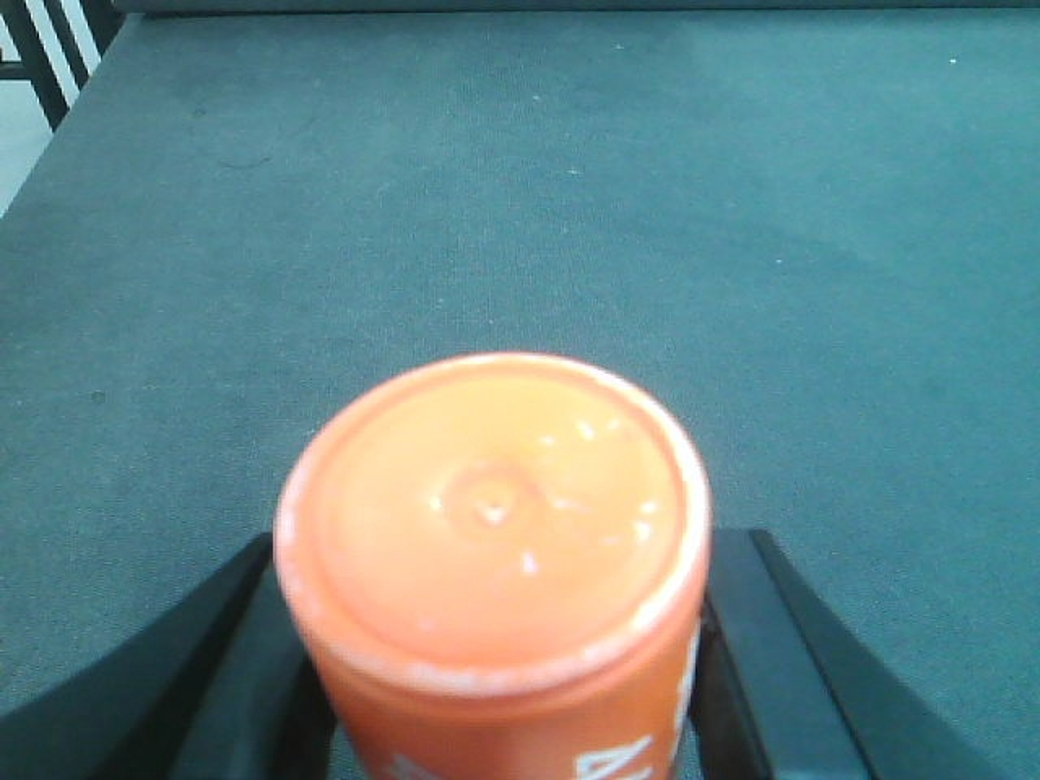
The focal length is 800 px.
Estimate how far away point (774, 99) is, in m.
0.71
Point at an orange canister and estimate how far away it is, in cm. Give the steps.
Location: (493, 527)
Edges: (277, 566), (706, 566)
Apparent size = 706 - 277 = 429 px
True size ~ 4.4 cm
Depth = focal length * true size / apparent size = 800 * 4.4 / 429 = 8.2 cm
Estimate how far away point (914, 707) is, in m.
0.07
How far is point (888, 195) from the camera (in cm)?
60.9
